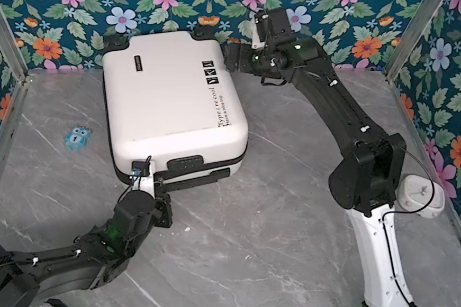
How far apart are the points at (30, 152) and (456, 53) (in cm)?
112.8
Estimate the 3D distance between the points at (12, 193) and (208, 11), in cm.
70.8
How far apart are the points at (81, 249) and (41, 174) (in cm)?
43.6
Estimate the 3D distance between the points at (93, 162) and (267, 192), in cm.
45.4
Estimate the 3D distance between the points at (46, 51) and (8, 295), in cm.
88.6
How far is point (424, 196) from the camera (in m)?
0.925
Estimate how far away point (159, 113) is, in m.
0.862
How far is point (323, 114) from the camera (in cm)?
65.5
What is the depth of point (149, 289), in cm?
82.5
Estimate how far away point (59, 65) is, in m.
1.242
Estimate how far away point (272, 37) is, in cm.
74.3
